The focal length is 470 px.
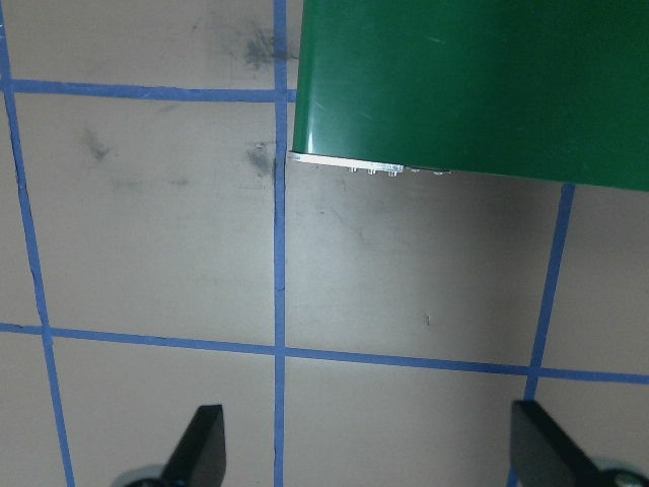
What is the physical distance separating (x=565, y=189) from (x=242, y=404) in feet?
1.20

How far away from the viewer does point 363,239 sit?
1.372ft

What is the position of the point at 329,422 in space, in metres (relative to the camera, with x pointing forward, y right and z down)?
(0.477, 0.000, 0.183)

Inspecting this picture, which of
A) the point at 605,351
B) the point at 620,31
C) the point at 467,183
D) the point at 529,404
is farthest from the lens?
the point at 605,351

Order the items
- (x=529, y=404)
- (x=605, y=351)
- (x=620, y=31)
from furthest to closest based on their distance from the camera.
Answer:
1. (x=605, y=351)
2. (x=620, y=31)
3. (x=529, y=404)

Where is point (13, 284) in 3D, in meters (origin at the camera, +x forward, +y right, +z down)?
(0.466, -0.314, 0.042)

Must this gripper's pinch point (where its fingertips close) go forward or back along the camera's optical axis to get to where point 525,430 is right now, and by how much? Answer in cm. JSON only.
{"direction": "back", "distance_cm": 2.7}

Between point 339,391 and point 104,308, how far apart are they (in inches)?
9.68

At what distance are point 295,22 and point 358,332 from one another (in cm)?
27.5

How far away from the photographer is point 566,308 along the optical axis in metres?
0.42

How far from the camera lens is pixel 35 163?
1.401ft

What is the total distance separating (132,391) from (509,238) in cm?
40.3

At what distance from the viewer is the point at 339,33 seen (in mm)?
301

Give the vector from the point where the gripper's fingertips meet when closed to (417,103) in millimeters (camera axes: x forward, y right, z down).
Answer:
(148, 46, -150)

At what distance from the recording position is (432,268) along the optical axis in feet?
1.38

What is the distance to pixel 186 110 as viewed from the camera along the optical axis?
0.40 meters

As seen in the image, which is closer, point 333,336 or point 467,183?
point 467,183

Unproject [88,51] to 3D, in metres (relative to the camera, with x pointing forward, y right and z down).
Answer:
(0.394, -0.202, -0.161)

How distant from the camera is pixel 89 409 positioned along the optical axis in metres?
0.50

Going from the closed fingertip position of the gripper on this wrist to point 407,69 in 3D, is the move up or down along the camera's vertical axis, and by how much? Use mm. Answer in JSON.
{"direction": "up", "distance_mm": 171}

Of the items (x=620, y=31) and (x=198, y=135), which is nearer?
(x=620, y=31)

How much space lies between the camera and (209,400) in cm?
48.3

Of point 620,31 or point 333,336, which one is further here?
point 333,336

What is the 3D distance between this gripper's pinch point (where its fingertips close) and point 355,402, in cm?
32.3

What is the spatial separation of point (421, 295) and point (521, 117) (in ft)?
0.60

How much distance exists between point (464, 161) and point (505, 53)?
0.234 feet

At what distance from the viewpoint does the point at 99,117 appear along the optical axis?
0.41 metres
